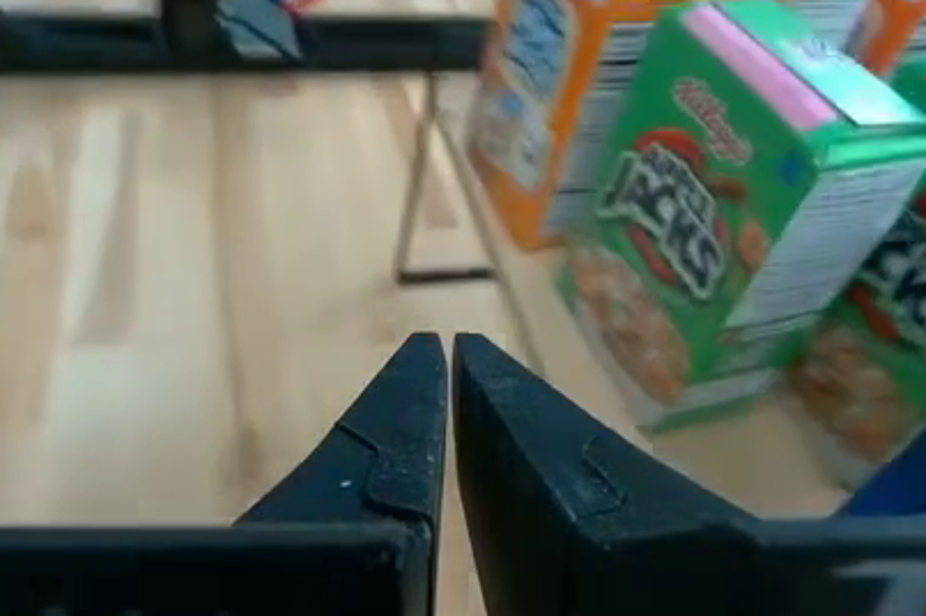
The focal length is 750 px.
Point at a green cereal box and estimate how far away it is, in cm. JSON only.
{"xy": [770, 150], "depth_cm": 18.4}
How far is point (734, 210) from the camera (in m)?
0.199
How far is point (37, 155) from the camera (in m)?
0.542
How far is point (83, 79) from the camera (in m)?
0.618
